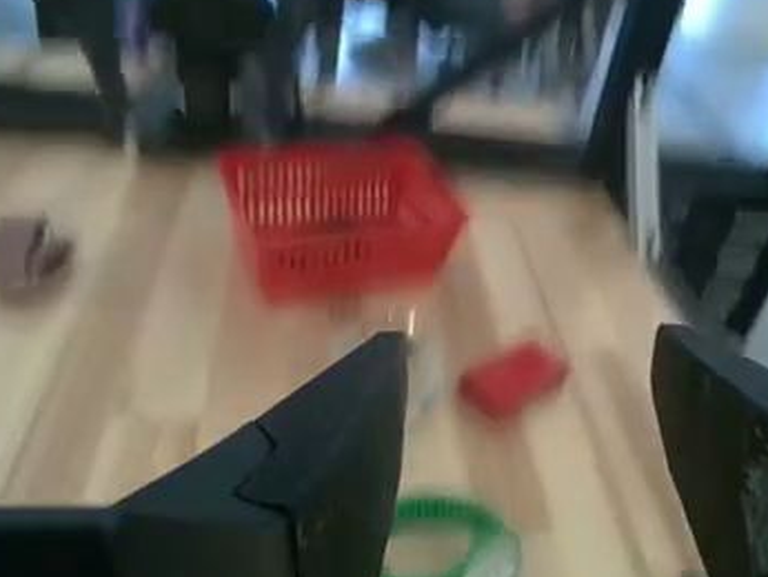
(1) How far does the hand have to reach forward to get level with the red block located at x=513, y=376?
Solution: About 27.2 centimeters.
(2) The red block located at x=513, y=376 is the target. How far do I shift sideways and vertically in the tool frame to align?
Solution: Right: 1.3 centimeters, down: 16.9 centimeters.
